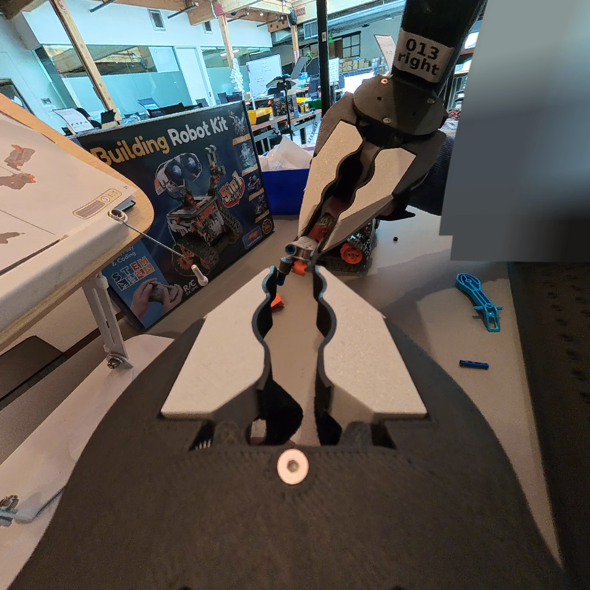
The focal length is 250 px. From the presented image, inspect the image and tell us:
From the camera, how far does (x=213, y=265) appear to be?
0.418m

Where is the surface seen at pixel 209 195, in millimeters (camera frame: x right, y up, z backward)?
(-132, 153, -380)

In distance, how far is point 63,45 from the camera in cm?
465.0

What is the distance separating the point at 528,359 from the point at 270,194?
1.710 ft

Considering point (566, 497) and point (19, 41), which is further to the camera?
point (19, 41)

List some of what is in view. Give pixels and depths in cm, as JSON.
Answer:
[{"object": "kit box", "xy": [178, 198], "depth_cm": 34.2}, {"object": "tracked robot model", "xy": [351, 252], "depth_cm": 38.2}]

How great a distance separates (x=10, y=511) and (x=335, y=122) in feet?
1.262

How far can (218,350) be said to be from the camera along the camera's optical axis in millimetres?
80

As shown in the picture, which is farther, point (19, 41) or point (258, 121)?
point (19, 41)

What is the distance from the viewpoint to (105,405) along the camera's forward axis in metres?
0.255

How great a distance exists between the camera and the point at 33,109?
478.6 cm

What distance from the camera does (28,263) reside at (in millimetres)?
139

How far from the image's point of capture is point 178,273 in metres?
0.368

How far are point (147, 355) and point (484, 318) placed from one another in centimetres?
41.0

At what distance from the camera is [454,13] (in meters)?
0.147

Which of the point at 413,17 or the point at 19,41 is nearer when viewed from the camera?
the point at 413,17

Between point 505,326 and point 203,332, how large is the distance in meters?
0.327

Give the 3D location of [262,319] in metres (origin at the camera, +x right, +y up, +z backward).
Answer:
(-0.013, -0.010, -0.102)
